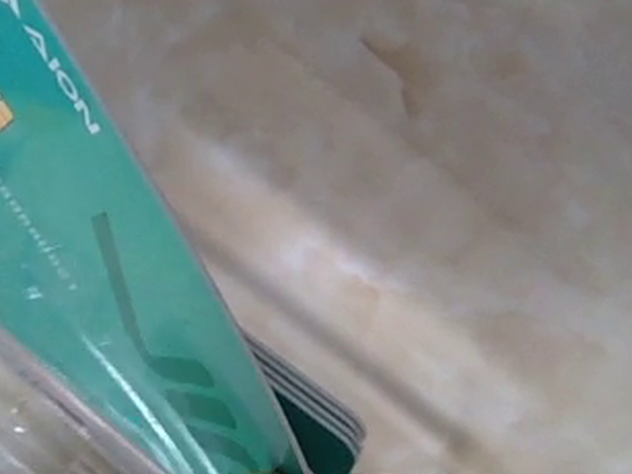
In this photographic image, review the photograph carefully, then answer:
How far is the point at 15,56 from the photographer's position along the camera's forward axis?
88 mm

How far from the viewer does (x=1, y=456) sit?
0.23 metres

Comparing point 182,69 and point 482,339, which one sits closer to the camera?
point 482,339

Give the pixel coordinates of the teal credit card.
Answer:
(54,225)

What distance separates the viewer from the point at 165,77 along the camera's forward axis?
0.795 ft

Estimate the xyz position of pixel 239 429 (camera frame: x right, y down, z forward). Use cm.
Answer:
(-0.9, 2.3, 9.7)

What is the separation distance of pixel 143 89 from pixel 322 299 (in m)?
0.08

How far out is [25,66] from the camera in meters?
0.09

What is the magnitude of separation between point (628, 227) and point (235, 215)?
0.11 metres

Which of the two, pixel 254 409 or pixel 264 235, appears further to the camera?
pixel 264 235

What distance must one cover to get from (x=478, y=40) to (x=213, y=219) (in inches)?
3.56

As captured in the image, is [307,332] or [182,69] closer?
[307,332]

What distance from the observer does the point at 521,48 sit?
22.4 centimetres

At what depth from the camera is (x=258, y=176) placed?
0.23 meters

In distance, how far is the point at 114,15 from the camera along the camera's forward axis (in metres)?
0.25

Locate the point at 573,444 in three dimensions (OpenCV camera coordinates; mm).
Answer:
(63, 51, 200)

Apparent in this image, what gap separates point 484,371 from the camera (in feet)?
0.68

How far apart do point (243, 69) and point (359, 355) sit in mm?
90
